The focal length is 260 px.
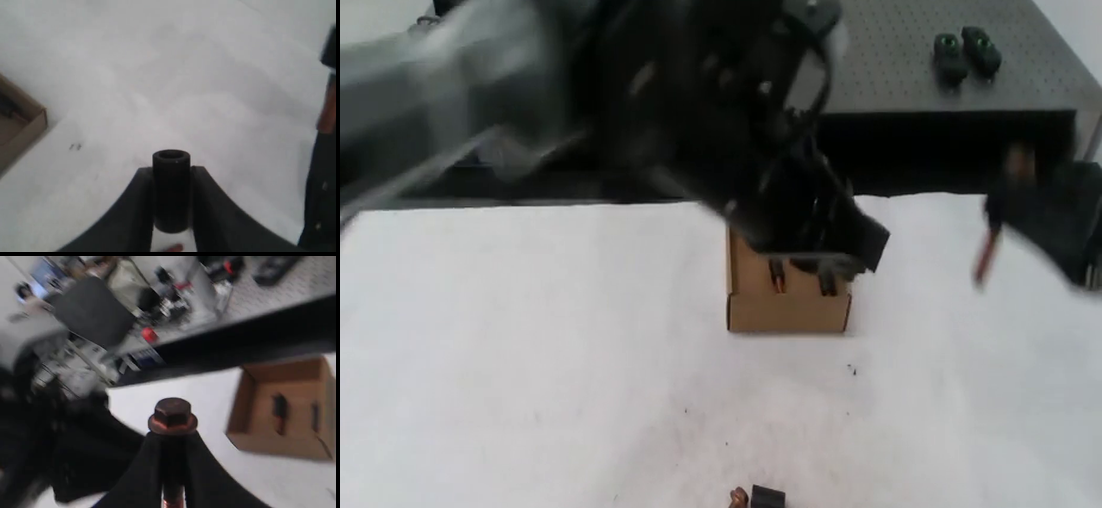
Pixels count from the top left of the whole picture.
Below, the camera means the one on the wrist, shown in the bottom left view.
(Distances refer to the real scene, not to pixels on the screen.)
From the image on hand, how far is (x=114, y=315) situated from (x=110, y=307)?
5.9 cm

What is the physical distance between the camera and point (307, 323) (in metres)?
0.546

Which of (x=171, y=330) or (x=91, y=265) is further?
(x=91, y=265)

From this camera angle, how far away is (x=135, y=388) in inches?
33.20

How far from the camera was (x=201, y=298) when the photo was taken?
0.701 metres

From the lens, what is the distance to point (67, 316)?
1.499 meters

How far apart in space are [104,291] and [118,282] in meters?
1.770

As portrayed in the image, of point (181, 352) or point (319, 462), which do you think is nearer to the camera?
point (319, 462)

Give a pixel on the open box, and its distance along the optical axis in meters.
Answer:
(246, 397), 0.506 meters

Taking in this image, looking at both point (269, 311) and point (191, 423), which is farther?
point (269, 311)

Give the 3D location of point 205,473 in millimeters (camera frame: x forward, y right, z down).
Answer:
(82, 11, 32)

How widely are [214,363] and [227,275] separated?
324mm

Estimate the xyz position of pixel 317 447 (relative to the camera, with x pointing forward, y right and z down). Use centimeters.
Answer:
(35.9, 20.3, 10.7)

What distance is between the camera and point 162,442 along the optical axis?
0.097 m

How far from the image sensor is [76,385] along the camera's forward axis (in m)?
2.956

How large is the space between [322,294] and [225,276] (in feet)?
1.232

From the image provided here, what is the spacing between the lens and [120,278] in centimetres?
332.5

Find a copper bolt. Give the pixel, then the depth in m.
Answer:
(173, 415), 0.092 m

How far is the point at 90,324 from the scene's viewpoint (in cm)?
156.4
